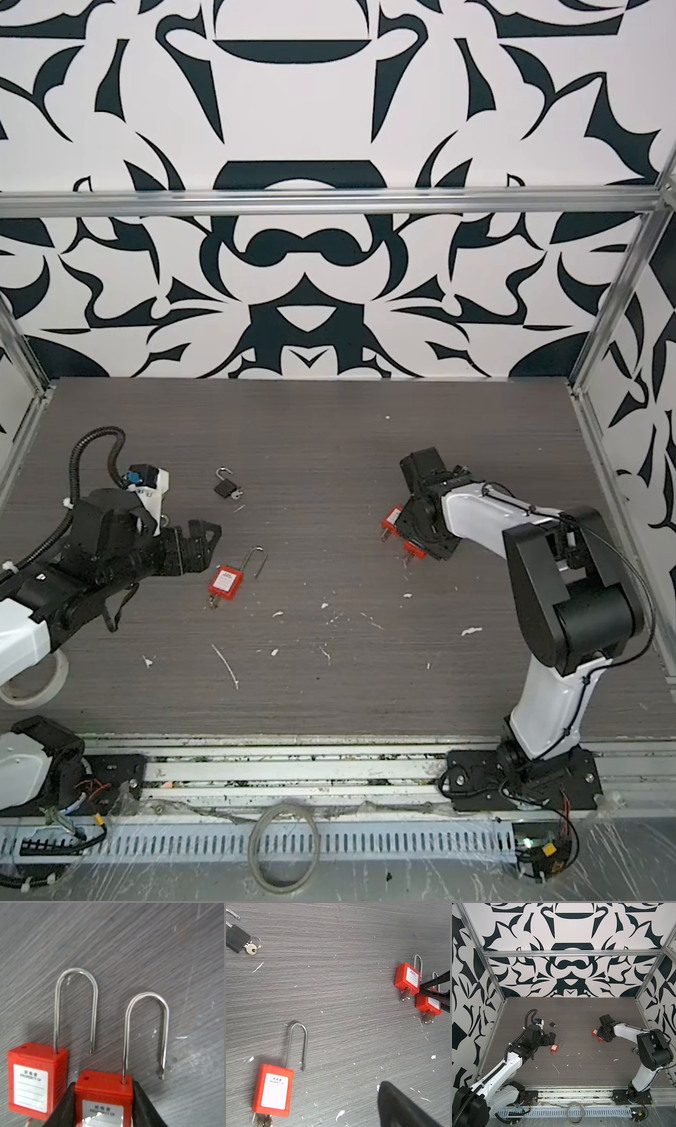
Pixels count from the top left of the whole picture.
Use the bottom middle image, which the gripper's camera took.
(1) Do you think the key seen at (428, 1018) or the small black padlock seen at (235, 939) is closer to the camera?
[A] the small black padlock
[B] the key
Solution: [A] the small black padlock
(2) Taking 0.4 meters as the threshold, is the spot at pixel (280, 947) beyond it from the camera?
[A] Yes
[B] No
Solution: [B] No
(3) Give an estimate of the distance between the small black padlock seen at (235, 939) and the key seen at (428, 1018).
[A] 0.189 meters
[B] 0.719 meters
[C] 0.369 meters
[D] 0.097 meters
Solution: [C] 0.369 meters
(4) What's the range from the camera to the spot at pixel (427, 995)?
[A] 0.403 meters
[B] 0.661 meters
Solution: [A] 0.403 meters
